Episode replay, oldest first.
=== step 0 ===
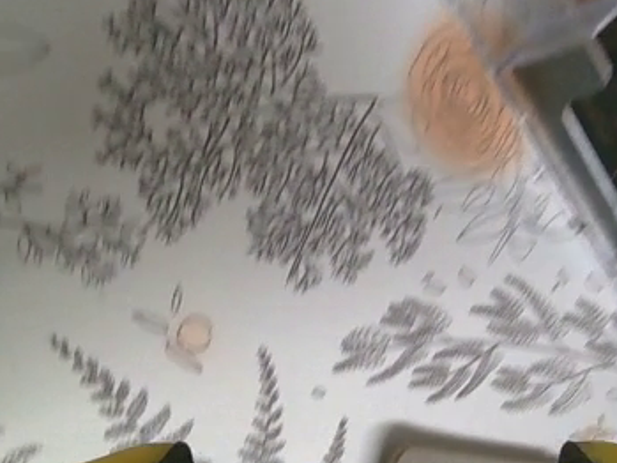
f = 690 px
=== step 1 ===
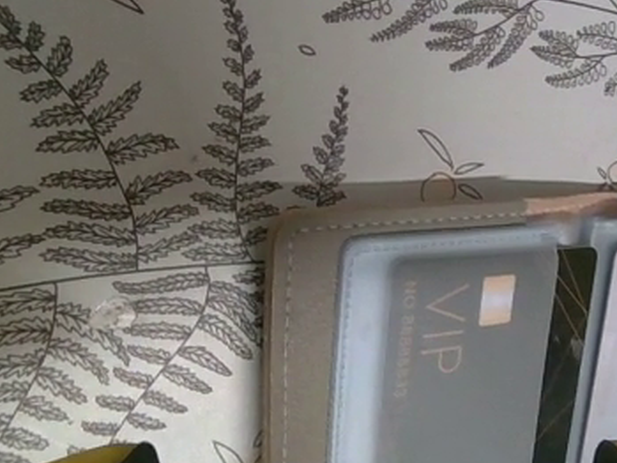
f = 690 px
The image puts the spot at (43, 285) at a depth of 11.6 cm.
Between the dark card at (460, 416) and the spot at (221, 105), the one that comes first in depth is the spot at (221, 105).
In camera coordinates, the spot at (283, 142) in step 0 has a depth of 15.5 cm.
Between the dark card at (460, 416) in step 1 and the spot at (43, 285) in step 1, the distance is 8.9 cm.
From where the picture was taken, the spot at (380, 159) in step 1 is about 13.5 cm away.
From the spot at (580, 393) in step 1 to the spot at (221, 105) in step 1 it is 10.9 cm.
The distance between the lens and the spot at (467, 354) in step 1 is 14.5 cm.
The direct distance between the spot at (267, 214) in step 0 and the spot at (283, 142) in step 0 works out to 1.7 cm.
